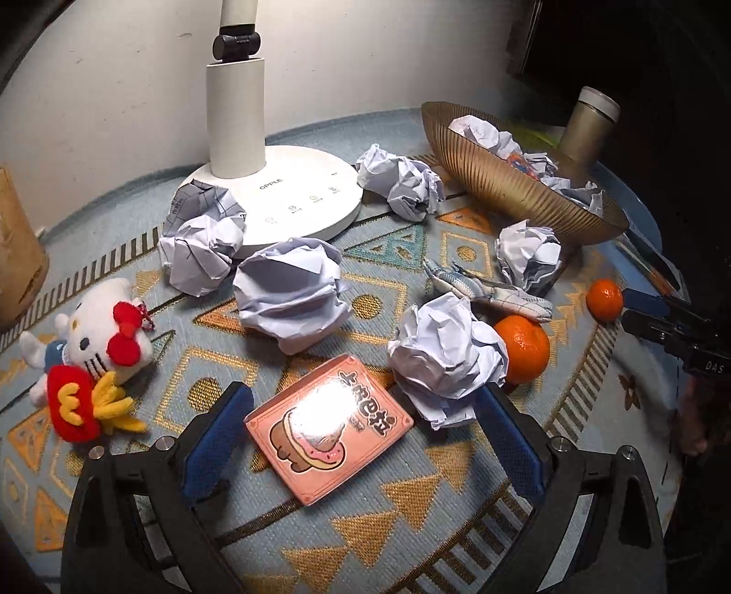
**what is distance of the spot at (319, 514) to the camera
(Unit: m) No need to be exact.**
0.09

**How long would a straight line from the spot at (381, 425) to the spot at (379, 449) be in m? No need to be exact.**
0.01

**Is the spot at (564, 338) located more distant from the camera compared to the spot at (510, 317)? (yes/no)**
Yes.

**What distance separates the spot at (167, 279) from the camera in m? No need to be exact.**
0.15

**How much distance lies between the spot at (319, 514) and the spot at (167, 279), point to point in m? No need to be exact.**
0.16

